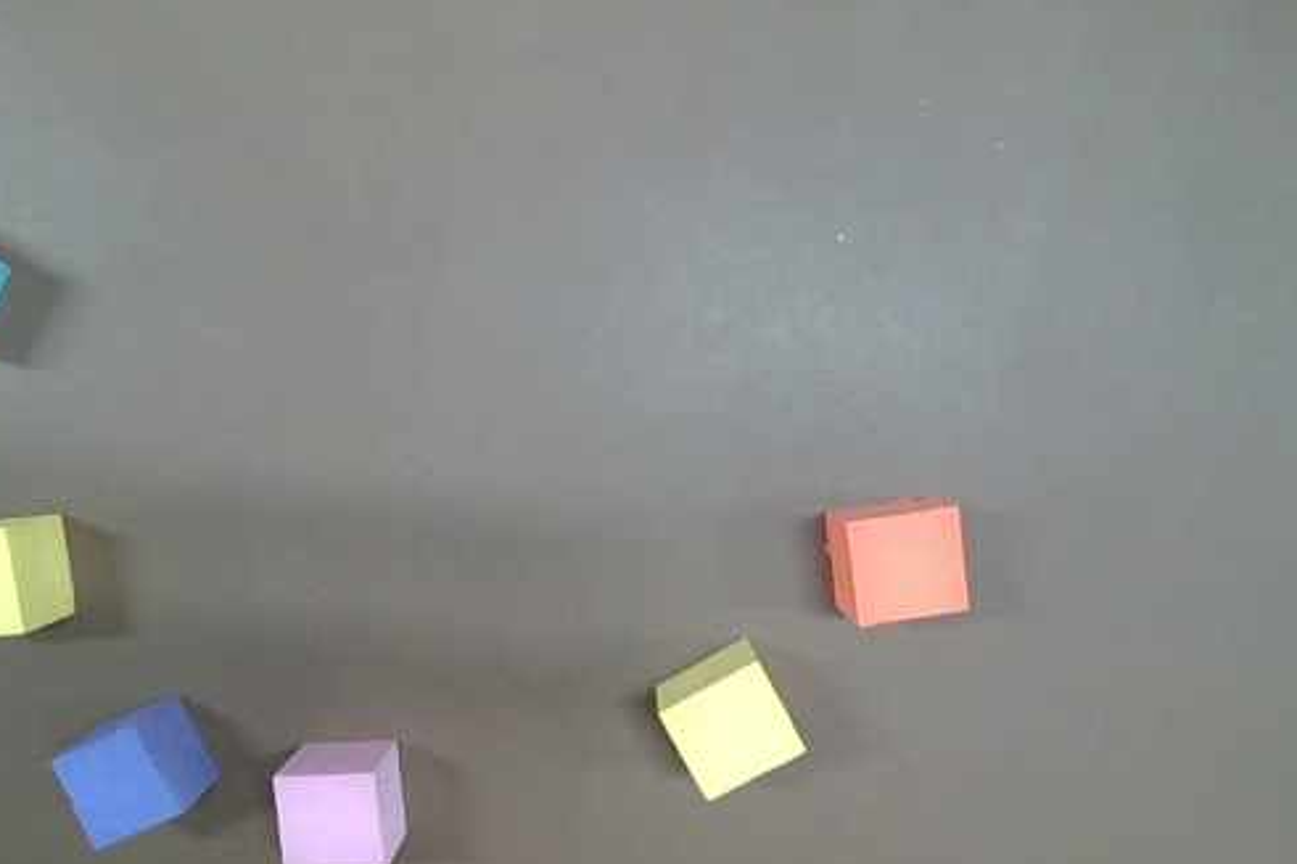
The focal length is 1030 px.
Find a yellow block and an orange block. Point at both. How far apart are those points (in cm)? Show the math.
Yellow block: pixel (735, 735), depth ≈ 57.0 cm
Orange block: pixel (899, 553), depth ≈ 55.2 cm
Offset across the image ≈ 13.3 cm
Depth offset = 57.0 − 55.2 = 1.8 cm
Total distance = √(offset across the image² + depth offset²) = √(13.3² + 1.8²) = 13.4 cm
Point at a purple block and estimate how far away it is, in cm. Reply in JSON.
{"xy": [334, 788], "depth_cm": 57.9}
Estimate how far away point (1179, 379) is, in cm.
59.1
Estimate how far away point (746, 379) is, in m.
0.598
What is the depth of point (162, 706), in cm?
61.7
